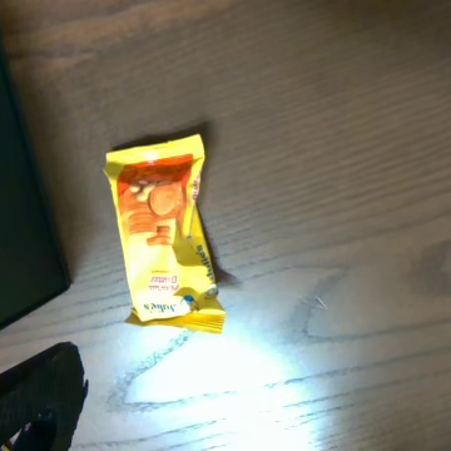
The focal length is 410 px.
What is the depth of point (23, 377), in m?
0.07
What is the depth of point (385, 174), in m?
0.26
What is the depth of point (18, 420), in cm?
7.2
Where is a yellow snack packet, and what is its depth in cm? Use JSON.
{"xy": [153, 173], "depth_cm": 24.3}
